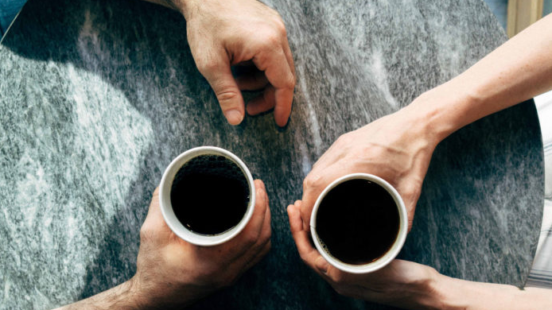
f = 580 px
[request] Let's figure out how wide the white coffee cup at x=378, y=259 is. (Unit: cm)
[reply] 8.5
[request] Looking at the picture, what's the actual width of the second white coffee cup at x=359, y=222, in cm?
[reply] 8.9
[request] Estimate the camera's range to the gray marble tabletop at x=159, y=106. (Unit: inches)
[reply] 24.4
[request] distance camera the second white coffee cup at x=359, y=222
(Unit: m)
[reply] 0.538
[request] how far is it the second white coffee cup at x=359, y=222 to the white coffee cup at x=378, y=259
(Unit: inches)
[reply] 1.6
